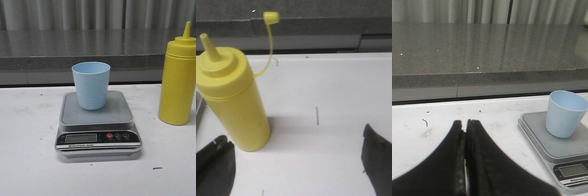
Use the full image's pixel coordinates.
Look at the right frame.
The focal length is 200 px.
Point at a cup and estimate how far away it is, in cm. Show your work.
Position in the image: (565, 113)
Opposite edges: (563, 137), (570, 91)
Span in pixels = √((570 - 563)² + (137 - 91)²) = 47 px
Actual span ≈ 10.1 cm
Distance from the camera = focal length · actual span / span in pixels = 200 · 10.1 / 47 = 43.0 cm
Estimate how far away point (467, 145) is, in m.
0.108
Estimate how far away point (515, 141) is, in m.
0.471
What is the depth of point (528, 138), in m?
0.482
